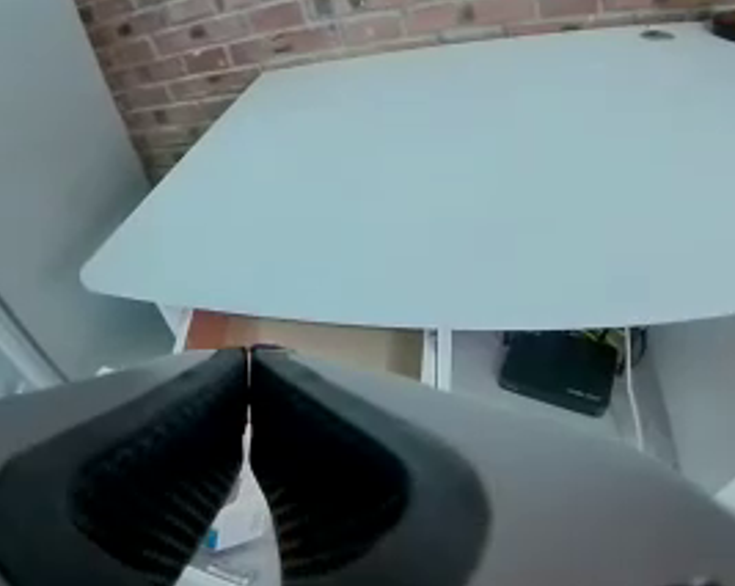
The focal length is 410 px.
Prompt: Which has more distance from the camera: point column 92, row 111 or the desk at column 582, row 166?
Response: Farther: point column 92, row 111

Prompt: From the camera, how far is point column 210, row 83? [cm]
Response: 77.8 centimeters, roughly.

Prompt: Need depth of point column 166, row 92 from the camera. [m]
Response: It's about 0.800 meters away.

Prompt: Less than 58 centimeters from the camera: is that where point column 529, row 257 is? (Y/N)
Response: Y

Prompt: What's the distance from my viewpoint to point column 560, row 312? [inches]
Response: Maybe 11.7 inches.

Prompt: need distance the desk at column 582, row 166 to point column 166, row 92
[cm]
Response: Roughly 85.4 centimeters.

